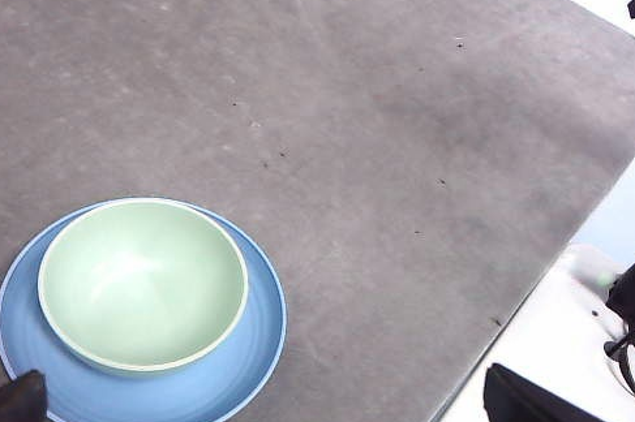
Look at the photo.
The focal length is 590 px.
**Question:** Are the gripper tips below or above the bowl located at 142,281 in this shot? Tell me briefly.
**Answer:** The gripper tips appear below the bowl located at 142,281 in the shot.

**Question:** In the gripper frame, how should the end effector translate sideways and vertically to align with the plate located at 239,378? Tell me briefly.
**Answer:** The gripper should go 0.021 m left and 0.166 m down.

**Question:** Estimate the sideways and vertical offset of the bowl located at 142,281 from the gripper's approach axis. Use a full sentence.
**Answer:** It's 0.098 m left and 0.118 m down in the gripper's frame.

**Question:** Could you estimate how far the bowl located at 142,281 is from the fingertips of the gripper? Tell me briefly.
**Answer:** 0.348 m.

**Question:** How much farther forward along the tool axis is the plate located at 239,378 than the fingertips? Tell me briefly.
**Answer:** 0.252 m more.

